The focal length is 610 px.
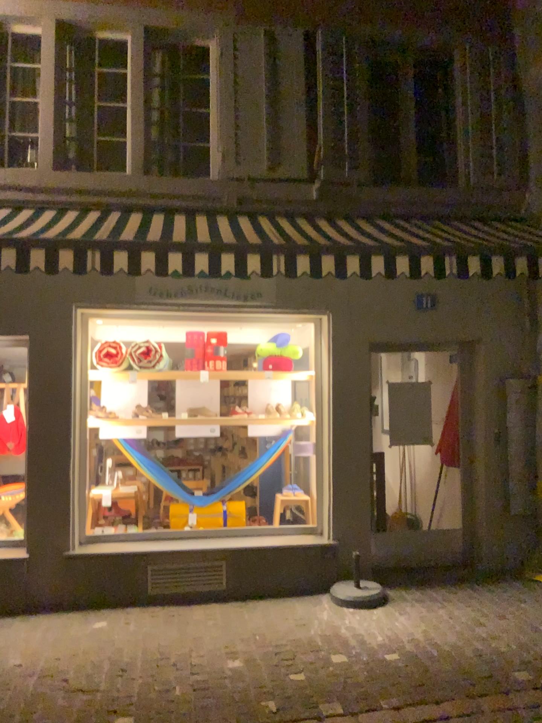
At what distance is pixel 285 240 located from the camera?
433cm

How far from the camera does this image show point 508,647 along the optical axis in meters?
3.98

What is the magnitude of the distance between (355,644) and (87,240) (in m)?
3.22

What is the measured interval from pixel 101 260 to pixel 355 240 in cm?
179

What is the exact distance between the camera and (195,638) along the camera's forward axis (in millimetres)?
4230

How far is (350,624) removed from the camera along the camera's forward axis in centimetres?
438

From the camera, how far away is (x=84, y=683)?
11.9 ft

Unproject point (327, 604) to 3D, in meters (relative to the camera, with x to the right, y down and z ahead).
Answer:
(0.46, 1.98, 4.78)

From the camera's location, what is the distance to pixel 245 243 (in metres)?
4.18

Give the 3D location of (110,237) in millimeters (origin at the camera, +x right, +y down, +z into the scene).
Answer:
(-1081, -788, 4098)

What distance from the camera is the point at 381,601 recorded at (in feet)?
15.5

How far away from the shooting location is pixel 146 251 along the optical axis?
387 centimetres

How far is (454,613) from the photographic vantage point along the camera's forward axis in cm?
456

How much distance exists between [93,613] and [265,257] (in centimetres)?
314

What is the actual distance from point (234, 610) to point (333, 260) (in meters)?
2.84

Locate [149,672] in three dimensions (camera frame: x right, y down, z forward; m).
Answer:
(-0.74, 1.97, 3.75)
